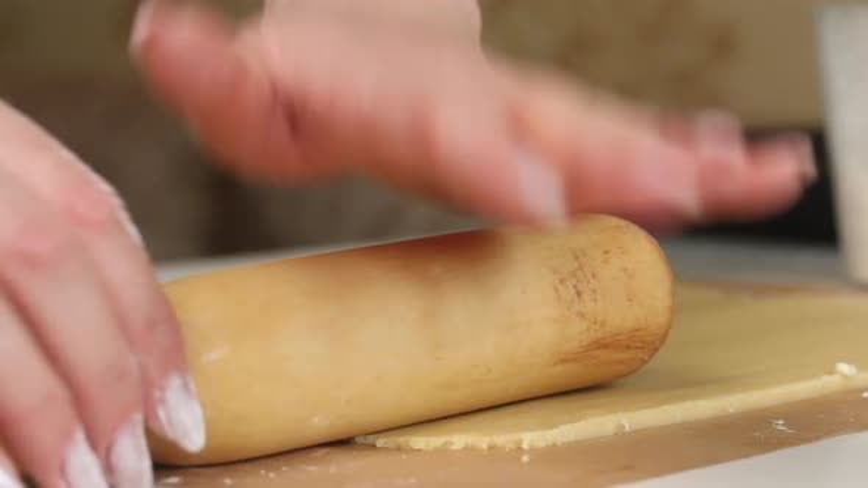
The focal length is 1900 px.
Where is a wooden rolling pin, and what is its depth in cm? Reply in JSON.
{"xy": [417, 331], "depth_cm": 70.9}
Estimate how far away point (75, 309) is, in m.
0.602
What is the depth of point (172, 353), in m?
0.630
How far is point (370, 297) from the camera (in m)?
0.710
